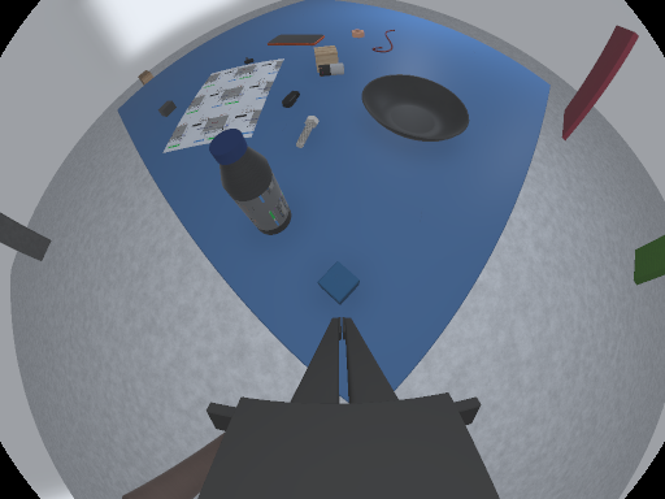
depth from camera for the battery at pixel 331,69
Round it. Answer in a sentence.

The range from the camera to the battery at pixel 331,69 is 38 cm.

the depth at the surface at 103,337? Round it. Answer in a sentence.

From the viewpoint of this photo, the surface at 103,337 is 103 cm away.

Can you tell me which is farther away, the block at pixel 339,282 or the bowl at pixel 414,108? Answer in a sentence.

As for the block at pixel 339,282 and the bowl at pixel 414,108, the farther away is the bowl.

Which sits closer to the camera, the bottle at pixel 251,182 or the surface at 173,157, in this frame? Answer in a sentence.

Of the surface at 173,157 and the bottle at pixel 251,182, the one nearer the lens is the bottle at pixel 251,182.

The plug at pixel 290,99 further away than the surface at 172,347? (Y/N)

N

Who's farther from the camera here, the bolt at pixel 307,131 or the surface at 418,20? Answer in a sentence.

Of the bolt at pixel 307,131 and the surface at 418,20, the more distant from the viewpoint is the surface at 418,20.

